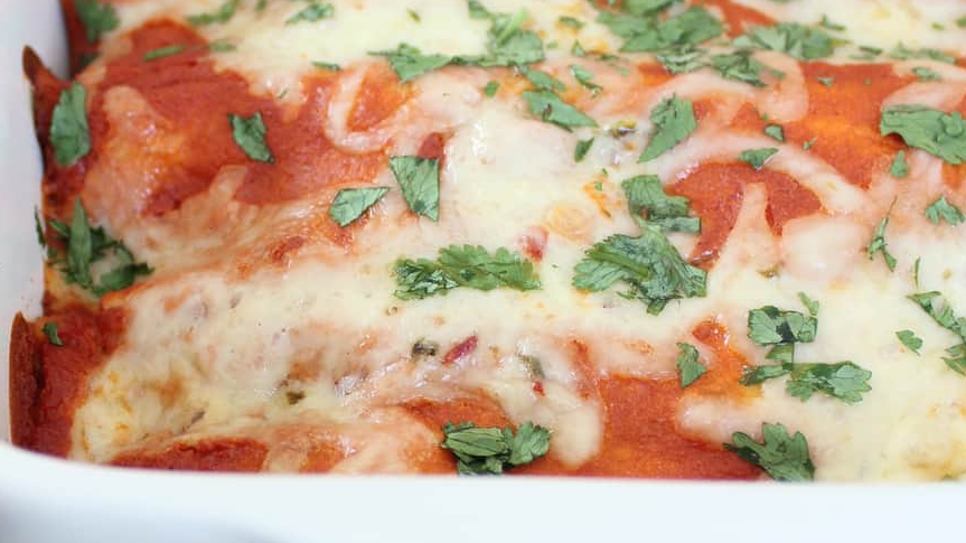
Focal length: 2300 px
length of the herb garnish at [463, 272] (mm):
18
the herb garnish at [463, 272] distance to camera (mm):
306
